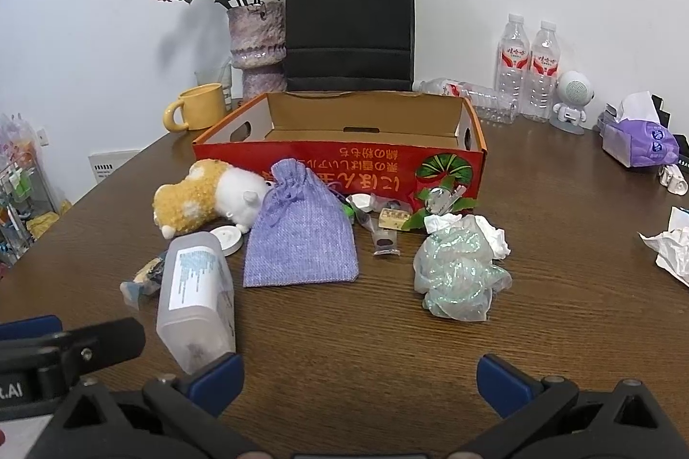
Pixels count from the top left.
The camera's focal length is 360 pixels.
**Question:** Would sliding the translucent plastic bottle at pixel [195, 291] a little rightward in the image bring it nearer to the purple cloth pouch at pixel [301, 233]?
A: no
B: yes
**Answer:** B: yes

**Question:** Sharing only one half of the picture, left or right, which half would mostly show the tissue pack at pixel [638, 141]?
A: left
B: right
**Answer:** B: right

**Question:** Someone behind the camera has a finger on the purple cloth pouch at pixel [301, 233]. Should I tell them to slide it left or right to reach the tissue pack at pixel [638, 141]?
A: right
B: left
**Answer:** A: right

